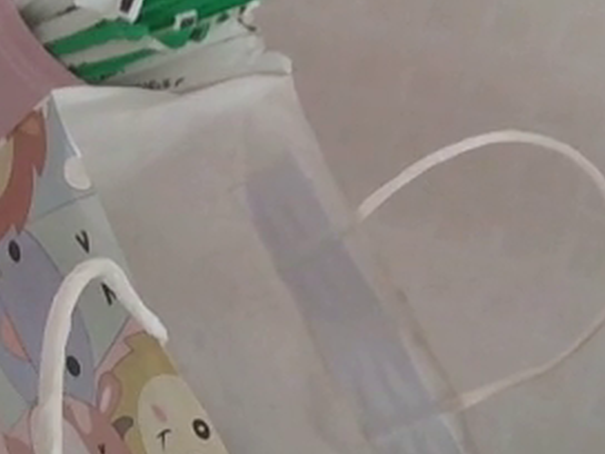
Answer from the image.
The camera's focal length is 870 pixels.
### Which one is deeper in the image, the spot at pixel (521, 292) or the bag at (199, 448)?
The spot at pixel (521, 292) is the more distant one.

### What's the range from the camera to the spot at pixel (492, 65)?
About 60.2 centimeters.

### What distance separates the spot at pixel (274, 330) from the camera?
Close to 31.9 centimeters.

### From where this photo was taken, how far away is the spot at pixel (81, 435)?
24.5 centimeters, roughly.

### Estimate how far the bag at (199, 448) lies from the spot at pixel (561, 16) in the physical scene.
It comes to 44.6 centimeters.

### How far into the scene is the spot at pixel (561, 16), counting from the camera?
Roughly 57.1 centimeters.

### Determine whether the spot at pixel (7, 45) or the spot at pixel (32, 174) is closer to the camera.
The spot at pixel (32, 174), by the look of it.

